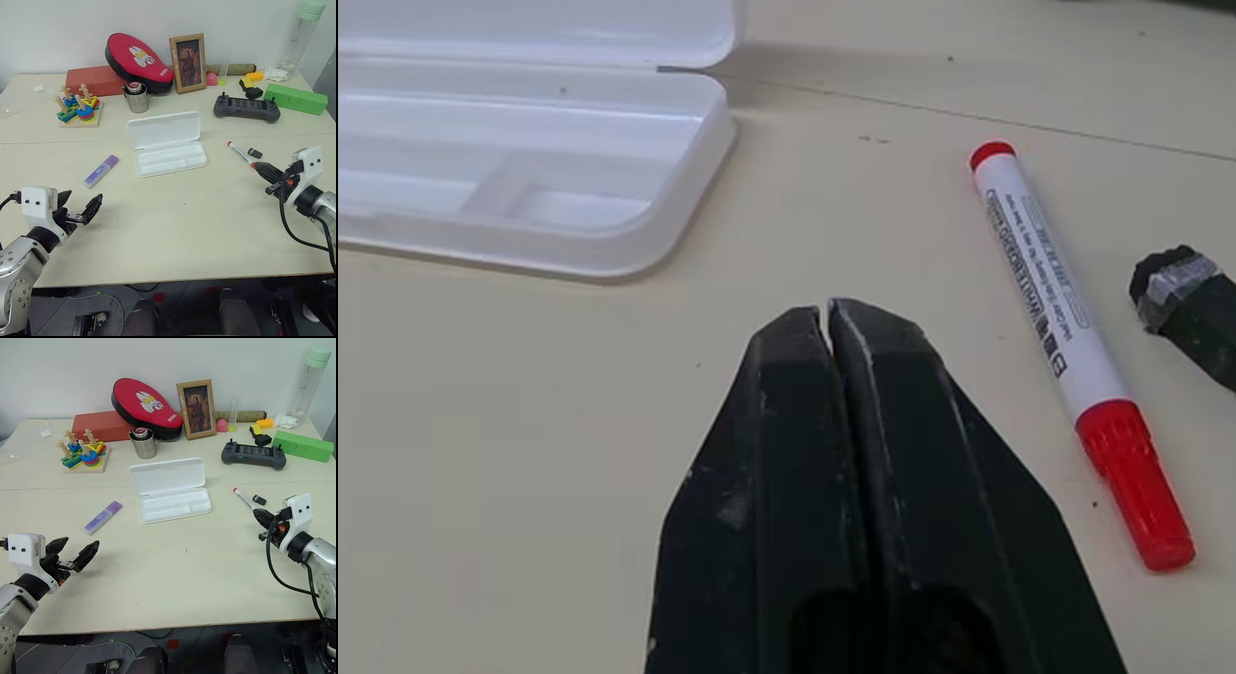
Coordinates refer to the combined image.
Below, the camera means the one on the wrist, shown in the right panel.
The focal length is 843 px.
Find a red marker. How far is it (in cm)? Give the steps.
Pixel: (1074, 336)
Edge pixels: (1053, 370), (1107, 345)
Span in pixels = √((1107 - 1053)² + (370 - 345)²) = 60 px
Physical span ≈ 1.3 cm
Distance = focal length · physical span / span in pixels = 843 · 1.3 / 60 = 18.3 cm
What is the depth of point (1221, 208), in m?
0.223
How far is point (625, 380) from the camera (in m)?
0.203
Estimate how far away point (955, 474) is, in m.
0.066
